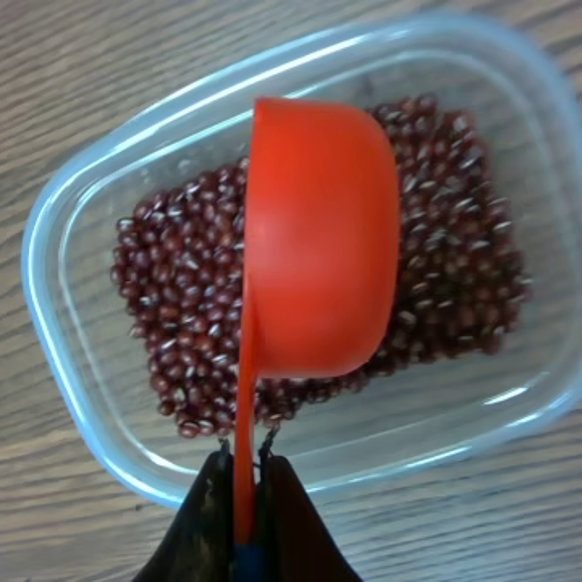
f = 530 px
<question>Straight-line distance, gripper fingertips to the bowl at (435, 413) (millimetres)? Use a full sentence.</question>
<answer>From the end effector fingertips to the bowl at (435, 413) it is 144 mm.</answer>
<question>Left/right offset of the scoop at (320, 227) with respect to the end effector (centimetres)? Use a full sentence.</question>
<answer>Measured left/right from the fingertips, the scoop at (320, 227) sits 1.1 cm to the right.</answer>
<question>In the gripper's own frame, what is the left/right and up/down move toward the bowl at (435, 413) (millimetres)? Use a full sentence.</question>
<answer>To center the bowl at (435, 413) on the tool axis, the gripper moves 72 mm to the right and 67 mm down.</answer>
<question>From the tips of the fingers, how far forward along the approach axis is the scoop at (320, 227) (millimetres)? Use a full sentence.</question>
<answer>Counting only the direction the gripper points, the scoop at (320, 227) is ahead of the jaw tips by 16 mm.</answer>
